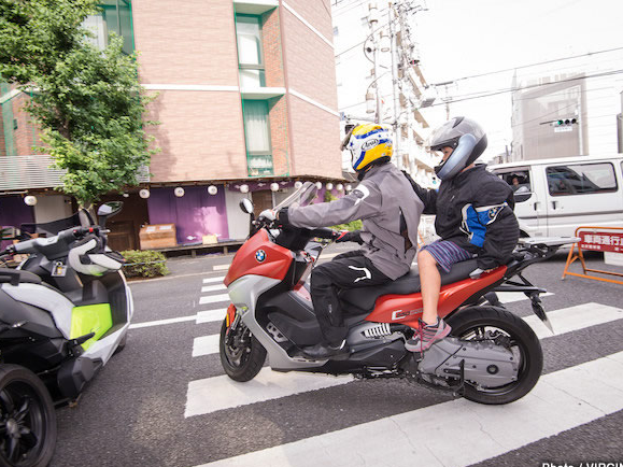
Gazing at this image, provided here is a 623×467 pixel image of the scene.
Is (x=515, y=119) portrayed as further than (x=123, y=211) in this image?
Yes

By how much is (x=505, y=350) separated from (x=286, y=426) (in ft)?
5.19

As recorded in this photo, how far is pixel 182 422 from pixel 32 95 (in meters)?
11.9

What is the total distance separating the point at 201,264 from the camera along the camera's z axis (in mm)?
11930

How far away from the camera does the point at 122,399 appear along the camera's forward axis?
3012mm

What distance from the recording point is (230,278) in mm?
2813

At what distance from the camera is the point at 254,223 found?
9.68 feet

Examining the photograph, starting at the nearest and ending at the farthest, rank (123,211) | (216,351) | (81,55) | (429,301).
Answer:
1. (429,301)
2. (216,351)
3. (81,55)
4. (123,211)

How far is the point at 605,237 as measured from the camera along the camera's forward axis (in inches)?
215

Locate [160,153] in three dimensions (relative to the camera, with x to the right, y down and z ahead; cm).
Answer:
(-611, -326, 1471)

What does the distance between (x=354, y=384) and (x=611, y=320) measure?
3.20 metres

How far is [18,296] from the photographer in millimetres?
2327

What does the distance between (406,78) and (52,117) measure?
14.6 meters

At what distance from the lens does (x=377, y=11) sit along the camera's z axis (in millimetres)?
14605

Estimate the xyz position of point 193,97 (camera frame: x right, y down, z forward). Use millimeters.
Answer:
(-4961, -5734, 15170)

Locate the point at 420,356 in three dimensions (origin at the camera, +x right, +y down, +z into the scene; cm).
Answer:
(74, 84, 237)

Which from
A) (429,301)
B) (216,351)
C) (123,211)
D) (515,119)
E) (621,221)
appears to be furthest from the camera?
(515,119)

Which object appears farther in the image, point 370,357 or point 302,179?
point 302,179

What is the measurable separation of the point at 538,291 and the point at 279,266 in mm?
1906

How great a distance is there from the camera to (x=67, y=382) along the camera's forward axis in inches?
98.2

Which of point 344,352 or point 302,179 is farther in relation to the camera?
point 302,179

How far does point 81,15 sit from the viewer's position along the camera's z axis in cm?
1021

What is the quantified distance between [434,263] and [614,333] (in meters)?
2.71
